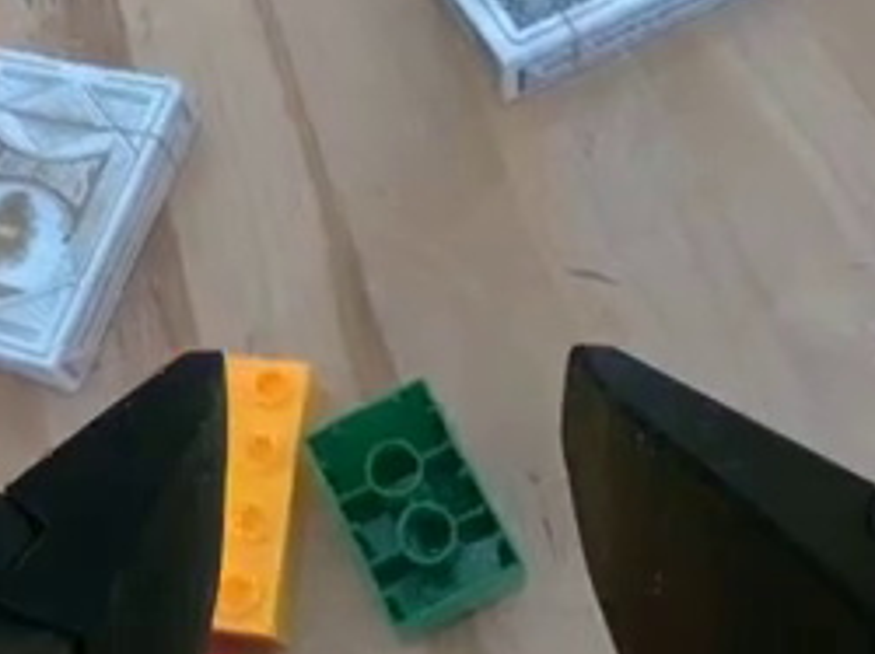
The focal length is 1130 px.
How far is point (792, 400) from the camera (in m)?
0.262
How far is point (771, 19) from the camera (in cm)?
31.4
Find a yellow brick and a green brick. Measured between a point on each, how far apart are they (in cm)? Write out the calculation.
Yellow brick: at (264, 487), depth ≈ 25.8 cm
Green brick: at (411, 501), depth ≈ 25.1 cm
Difference across the image ≈ 3.3 cm
Depth difference = 25.8 - 25.1 = 0.7 cm
Total distance = √(difference across the image² + depth difference²) = √(3.3² + 0.7²) = 3.4 cm
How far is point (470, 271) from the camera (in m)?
0.296
